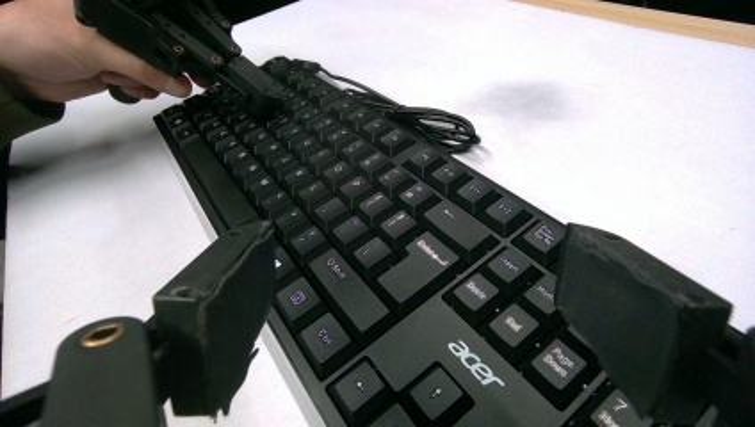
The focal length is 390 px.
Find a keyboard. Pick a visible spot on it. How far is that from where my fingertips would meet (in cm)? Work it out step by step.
Where the fingertips would meet: pixel (407, 236), depth ≈ 11.2 cm
Keyboard: pixel (426, 338), depth ≈ 14.8 cm
Ahead = object depth - fingertip depth = 14.8 - 11.2 = 3.6 cm
Right of the fingertips ≈ 1.0 cm
Down from the fingertips ≈ 4.2 cm
Straight-line distance = sqrt(ahead^2 + right^2 + down^2) = sqrt(3.6^2 + 1.0^2 + 4.2^2) = 5.6 cm
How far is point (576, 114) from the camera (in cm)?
26.1
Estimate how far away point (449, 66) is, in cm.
33.7
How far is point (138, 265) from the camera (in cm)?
22.6
